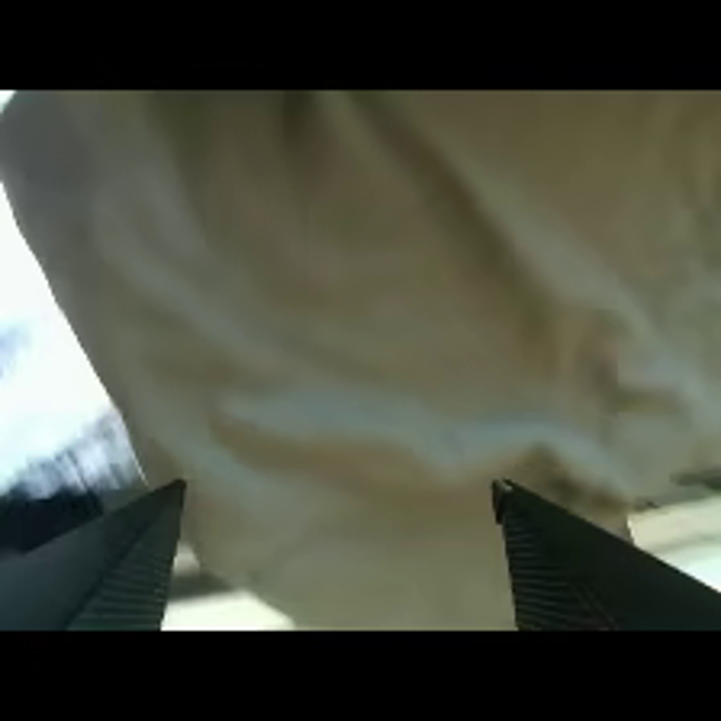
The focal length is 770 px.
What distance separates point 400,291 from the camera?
33.5 cm

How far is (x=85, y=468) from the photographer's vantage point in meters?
0.320

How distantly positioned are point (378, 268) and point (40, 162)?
13.8cm

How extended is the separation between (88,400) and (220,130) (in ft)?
0.387

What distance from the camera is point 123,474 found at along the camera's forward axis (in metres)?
0.327

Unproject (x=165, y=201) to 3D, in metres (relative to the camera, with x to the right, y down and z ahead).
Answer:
(-0.064, -0.065, 0.293)

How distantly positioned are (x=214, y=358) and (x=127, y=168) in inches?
3.23

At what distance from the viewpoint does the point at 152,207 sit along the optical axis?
29.2 centimetres

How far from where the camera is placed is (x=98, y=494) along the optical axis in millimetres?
326

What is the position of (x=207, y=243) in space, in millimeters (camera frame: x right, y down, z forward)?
(-50, -51, 305)

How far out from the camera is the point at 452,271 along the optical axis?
336mm

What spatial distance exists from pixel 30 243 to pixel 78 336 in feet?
0.130

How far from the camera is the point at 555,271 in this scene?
0.340 m

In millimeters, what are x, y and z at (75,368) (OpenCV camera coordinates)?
(-102, -2, 302)

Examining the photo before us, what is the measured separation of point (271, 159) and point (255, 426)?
4.37 inches

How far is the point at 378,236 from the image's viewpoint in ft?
1.057

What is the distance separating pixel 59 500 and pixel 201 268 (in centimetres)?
11.3

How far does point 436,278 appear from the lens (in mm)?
336
